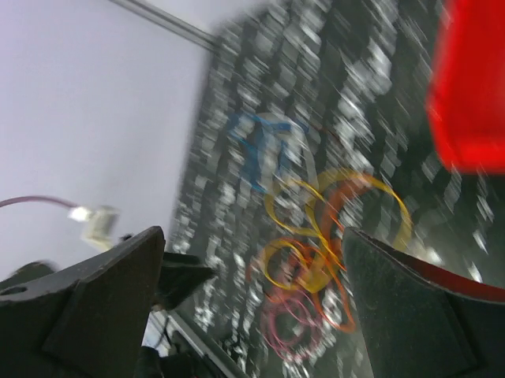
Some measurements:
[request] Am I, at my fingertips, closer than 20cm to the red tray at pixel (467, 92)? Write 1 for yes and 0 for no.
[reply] 0
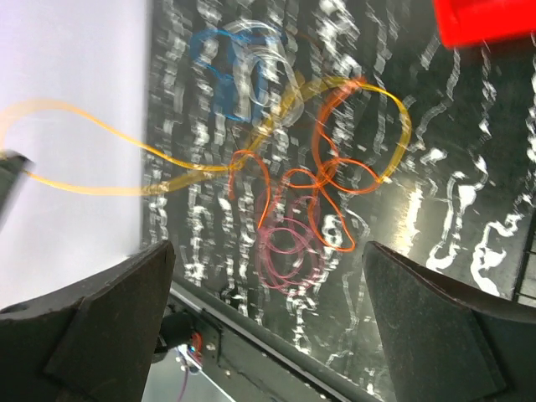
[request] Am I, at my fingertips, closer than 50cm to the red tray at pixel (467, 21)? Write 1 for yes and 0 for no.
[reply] 1
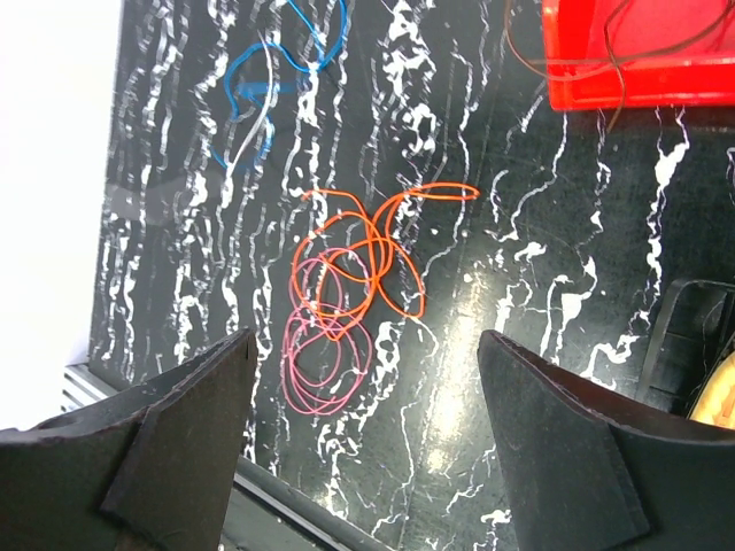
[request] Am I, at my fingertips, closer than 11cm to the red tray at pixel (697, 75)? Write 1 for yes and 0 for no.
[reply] 0
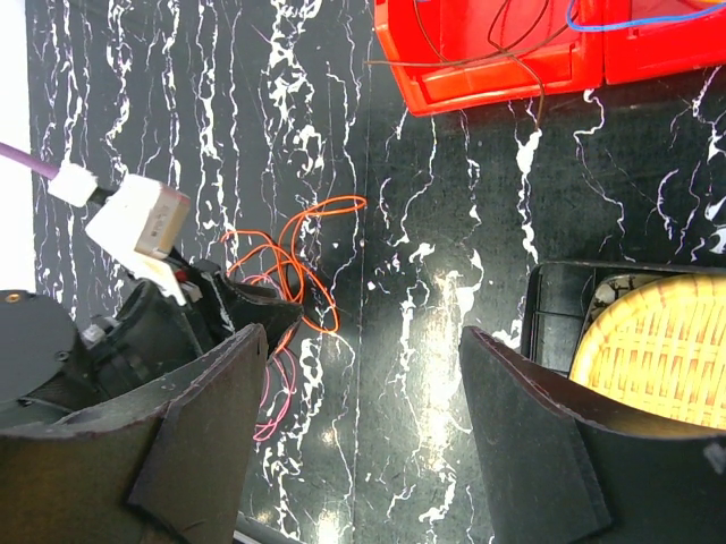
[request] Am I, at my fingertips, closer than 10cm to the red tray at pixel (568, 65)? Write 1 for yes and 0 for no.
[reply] 0
